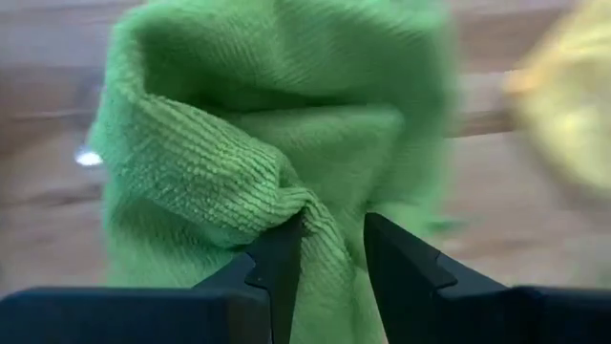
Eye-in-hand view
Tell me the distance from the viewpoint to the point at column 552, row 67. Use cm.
22.2 cm.
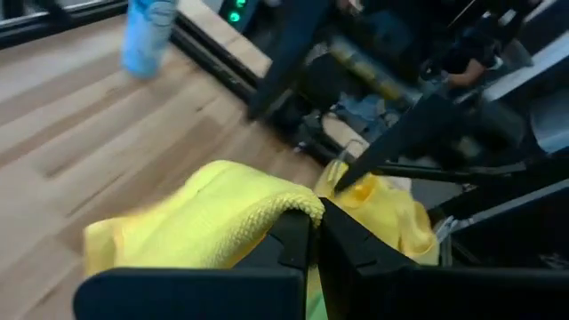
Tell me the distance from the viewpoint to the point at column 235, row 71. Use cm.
60.5 cm.
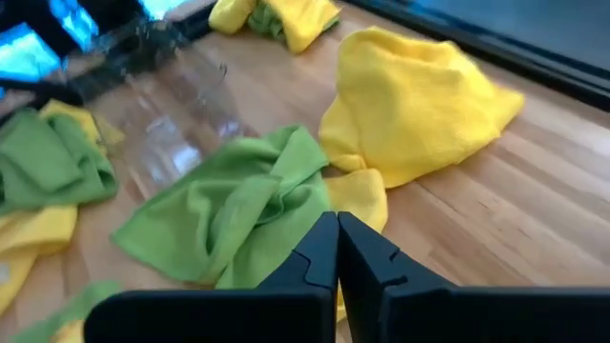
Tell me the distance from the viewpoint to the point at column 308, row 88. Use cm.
48.9 cm.
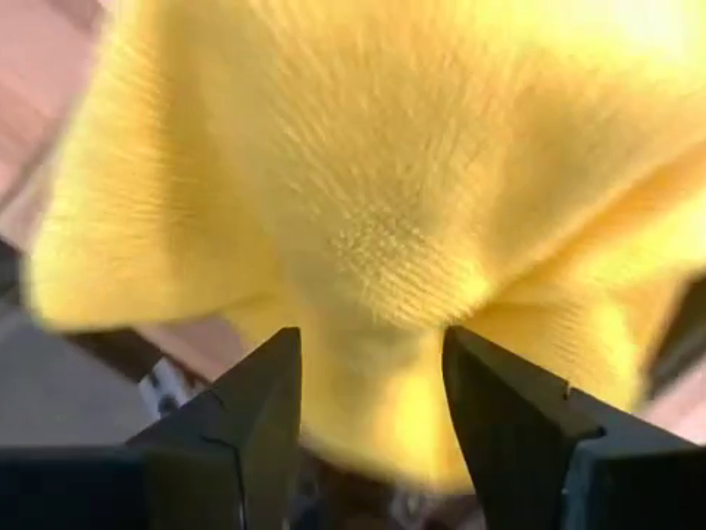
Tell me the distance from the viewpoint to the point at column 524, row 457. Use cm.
7.1 cm.
